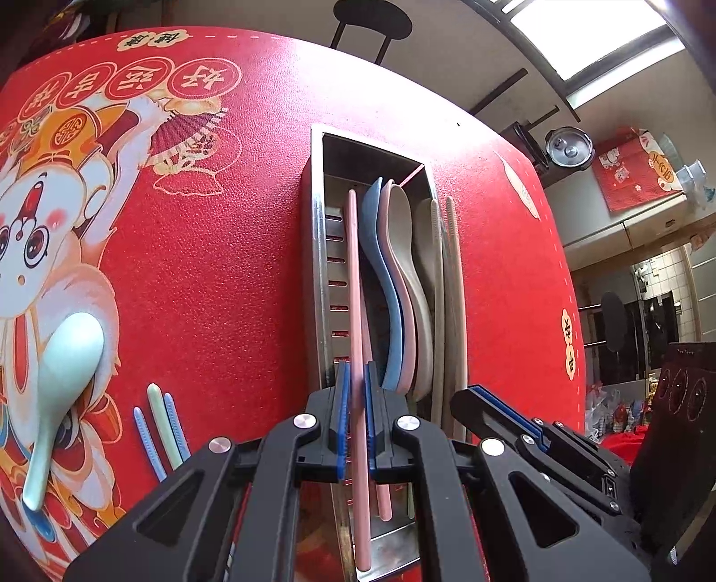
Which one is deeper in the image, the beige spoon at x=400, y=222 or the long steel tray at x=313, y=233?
the beige spoon
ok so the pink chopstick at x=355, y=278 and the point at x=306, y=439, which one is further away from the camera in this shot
the pink chopstick at x=355, y=278
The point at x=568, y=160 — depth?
around 90.3 cm
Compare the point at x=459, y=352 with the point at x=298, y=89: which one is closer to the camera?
the point at x=459, y=352
